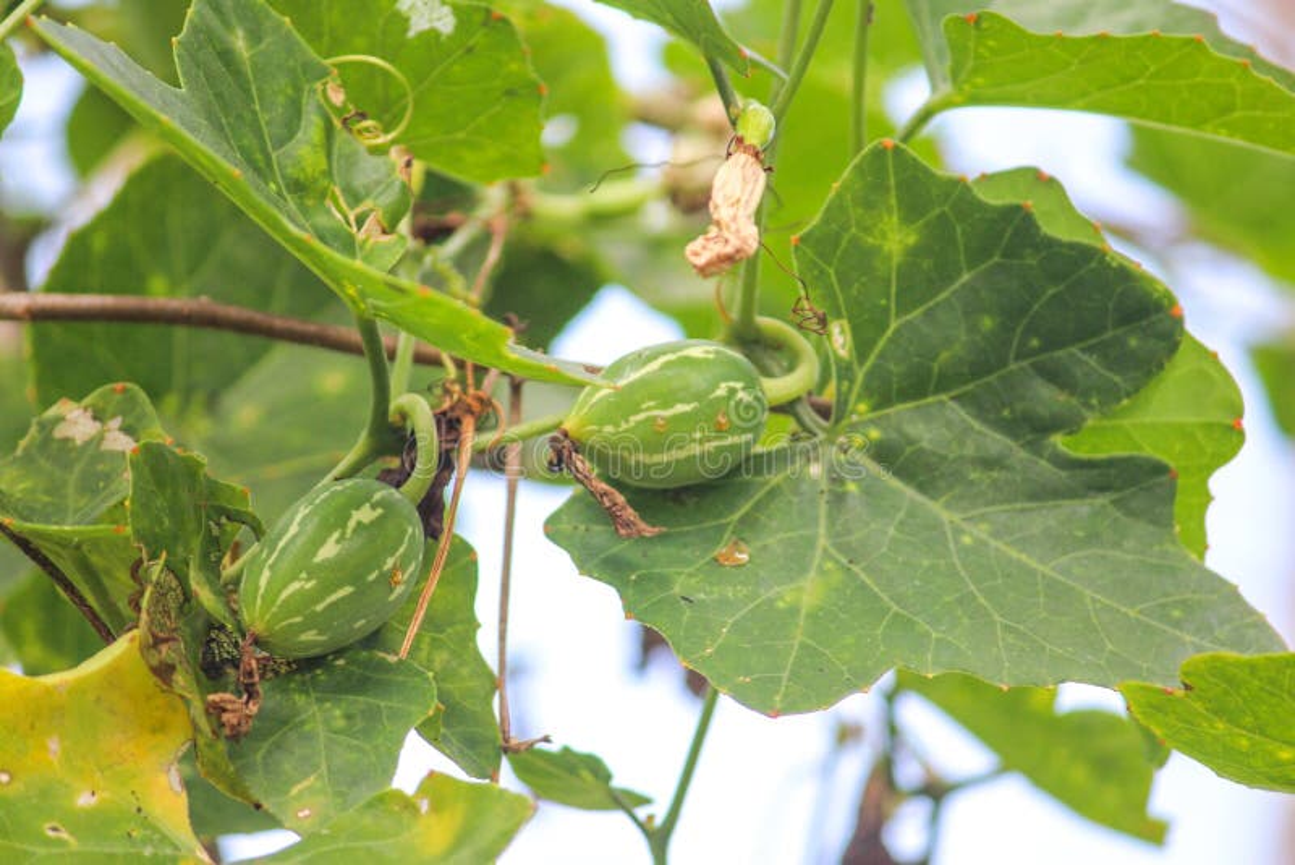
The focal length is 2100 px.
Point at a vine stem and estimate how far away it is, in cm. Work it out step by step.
Pixel: (509, 561)
Edges: (505, 749), (512, 376)
Apparent size = sqrt((512 - 505)^2 + (749 - 376)^2) = 373 px
True size ≈ 7.4 cm
Distance from the camera = focal length * true size / apparent size = 2100 * 7.4 / 373 = 41.7 cm
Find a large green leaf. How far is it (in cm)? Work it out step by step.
Pixel: (938, 475)
Edges: (679, 650), (1171, 306)
Apparent size = sqrt((1171 - 679)^2 + (650 - 306)^2) = 600 px
True size ≈ 11.3 cm
Distance from the camera = focal length * true size / apparent size = 2100 * 11.3 / 600 = 39.5 cm
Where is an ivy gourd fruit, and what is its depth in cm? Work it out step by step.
Pixel: (331, 569)
Edges: (256, 637), (408, 501)
Apparent size = sqrt((408 - 256)^2 + (637 - 501)^2) = 204 px
True size ≈ 3.5 cm
Distance from the camera = focal length * true size / apparent size = 2100 * 3.5 / 204 = 36.0 cm
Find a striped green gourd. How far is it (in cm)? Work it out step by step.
Pixel: (670, 415)
Edges: (570, 438), (763, 392)
Apparent size = sqrt((763 - 570)^2 + (438 - 392)^2) = 198 px
True size ≈ 3.6 cm
Distance from the camera = focal length * true size / apparent size = 2100 * 3.6 / 198 = 38.2 cm
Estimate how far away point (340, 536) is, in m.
0.36
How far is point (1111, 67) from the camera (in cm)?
41.5
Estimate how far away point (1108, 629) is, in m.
0.38
